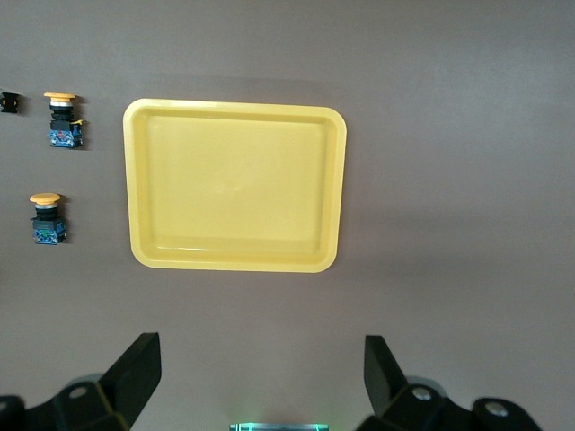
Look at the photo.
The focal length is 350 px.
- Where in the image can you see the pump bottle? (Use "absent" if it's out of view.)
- absent
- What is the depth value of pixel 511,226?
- around 59.9cm
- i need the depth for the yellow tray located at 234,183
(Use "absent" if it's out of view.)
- around 56.8cm
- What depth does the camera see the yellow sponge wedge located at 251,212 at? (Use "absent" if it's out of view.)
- absent
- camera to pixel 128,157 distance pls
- around 52.6cm
